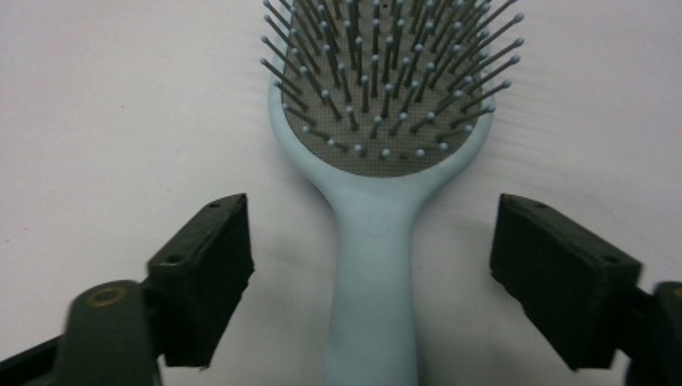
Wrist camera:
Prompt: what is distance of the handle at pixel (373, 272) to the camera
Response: Close to 9.7 centimeters.

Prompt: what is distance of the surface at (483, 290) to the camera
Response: Close to 11.2 centimeters.

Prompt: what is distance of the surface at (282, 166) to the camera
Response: Close to 12.5 centimeters.

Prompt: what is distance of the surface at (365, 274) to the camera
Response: Close to 9.7 centimeters.

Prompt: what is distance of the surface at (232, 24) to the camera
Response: Close to 14.1 centimeters.

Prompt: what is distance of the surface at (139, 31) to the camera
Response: Close to 14.2 centimeters.

